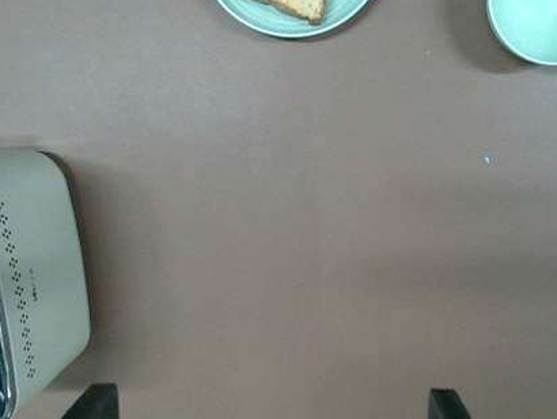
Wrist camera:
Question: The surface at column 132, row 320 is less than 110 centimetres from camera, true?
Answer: yes

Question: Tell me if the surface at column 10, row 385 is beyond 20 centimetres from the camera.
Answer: yes

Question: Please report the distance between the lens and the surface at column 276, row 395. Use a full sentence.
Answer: In this image, the depth of the surface at column 276, row 395 is roughly 63.4 centimetres.

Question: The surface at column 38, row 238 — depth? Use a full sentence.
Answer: Looking through the camera, the surface at column 38, row 238 is about 52.6 centimetres away.

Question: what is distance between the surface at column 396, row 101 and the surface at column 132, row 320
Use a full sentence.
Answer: The surface at column 132, row 320 lies at a distance from the surface at column 396, row 101 of about 39.7 centimetres.

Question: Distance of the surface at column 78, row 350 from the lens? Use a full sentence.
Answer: The distance from the camera to the surface at column 78, row 350 is 60.7 centimetres.

